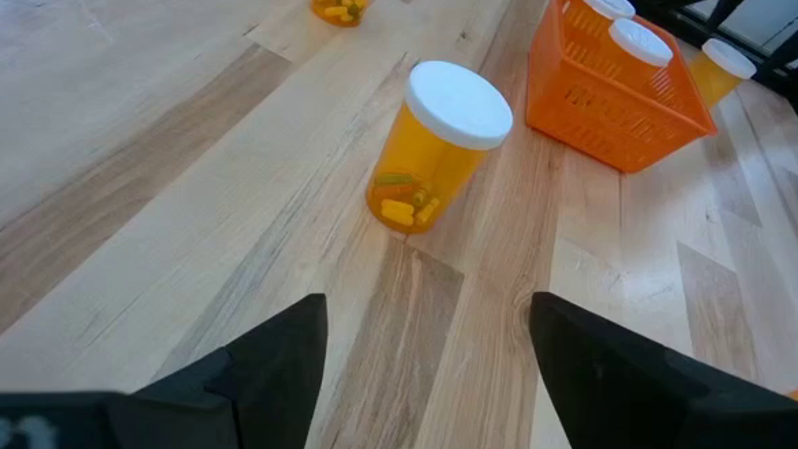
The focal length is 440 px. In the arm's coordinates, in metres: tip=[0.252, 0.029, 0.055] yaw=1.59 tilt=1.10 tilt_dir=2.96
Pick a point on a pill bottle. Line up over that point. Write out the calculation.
Pill bottle: pixel (452, 123)
Spot straight below the gripper: (355, 405)
Error right in the picture: about 0.010 m
Error up in the picture: about 0.079 m
Picture right, in the arm's axes = (cos(yaw), sin(yaw)) = (cos(1.59), sin(1.59)) = (-0.019, 1.000)
Picture up, in the arm's axes = (-sin(yaw), cos(yaw)) = (-1.000, -0.019)
Move = error right * picture right + error up * picture up = 0.010 * (-0.019, 1.000) + 0.079 * (-1.000, -0.019) = (-0.079, 0.008) m
Target = tip + move = (0.252, 0.029) + (-0.079, 0.008) = (0.173, 0.037) m
Length of the move = sqrt((-0.079)^2 + 0.008^2) = 0.079 m
Lined up to begin with (within 0.02 m)? 0.079 >= 0.02, so no
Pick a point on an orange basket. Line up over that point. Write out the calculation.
Orange basket: pixel (628, 124)
Spot straight below the gripper: (355, 405)
Error right in the picture: about 0.156 m
Error up in the picture: about 0.181 m
Picture right, in the arm's axes = (cos(yaw), sin(yaw)) = (cos(1.59), sin(1.59)) = (-0.019, 1.000)
Picture up, in the arm's axes = (-sin(yaw), cos(yaw)) = (-1.000, -0.019)
Move = error right * picture right + error up * picture up = 0.156 * (-0.019, 1.000) + 0.181 * (-1.000, -0.019) = (-0.184, 0.153) m
Target = tip + move = (0.252, 0.029) + (-0.184, 0.153) = (0.068, 0.182) m
Length of the move = sqrt((-0.184)^2 + 0.153^2) = 0.239 m
Lined up to begin with (within 0.02 m)? 0.239 >= 0.02, so no
